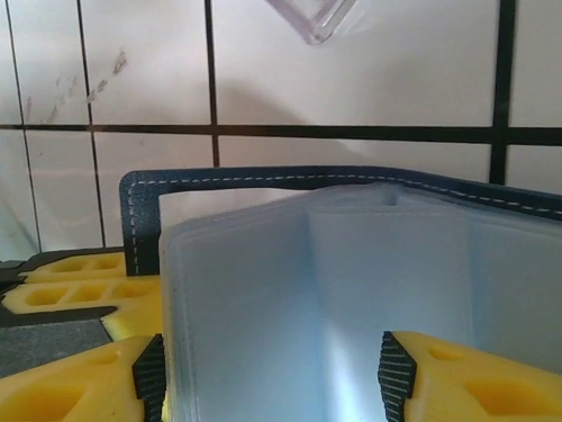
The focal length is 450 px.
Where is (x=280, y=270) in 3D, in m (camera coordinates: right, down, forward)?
(0.000, 0.013, 0.101)

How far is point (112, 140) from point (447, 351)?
18.8 cm

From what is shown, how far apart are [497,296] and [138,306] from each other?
87 millimetres

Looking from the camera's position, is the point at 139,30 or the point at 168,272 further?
the point at 139,30

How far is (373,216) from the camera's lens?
4.00 inches

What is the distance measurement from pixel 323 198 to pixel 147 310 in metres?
0.052

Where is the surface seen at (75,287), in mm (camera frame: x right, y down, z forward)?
(-57, 21, 122)

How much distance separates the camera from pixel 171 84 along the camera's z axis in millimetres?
179

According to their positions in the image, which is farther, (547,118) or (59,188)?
(59,188)

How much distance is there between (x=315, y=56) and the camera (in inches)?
5.17

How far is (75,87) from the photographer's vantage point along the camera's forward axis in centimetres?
23.3

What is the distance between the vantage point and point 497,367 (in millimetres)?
76

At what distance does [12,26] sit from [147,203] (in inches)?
9.32

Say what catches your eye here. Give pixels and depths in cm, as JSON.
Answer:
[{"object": "stitched navy cover", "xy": [242, 180], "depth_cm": 12.4}]

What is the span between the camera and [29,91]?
0.275 metres

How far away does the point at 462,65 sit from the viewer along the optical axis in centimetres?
10.5

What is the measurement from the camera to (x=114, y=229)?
235 millimetres

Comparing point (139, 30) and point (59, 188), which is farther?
point (59, 188)
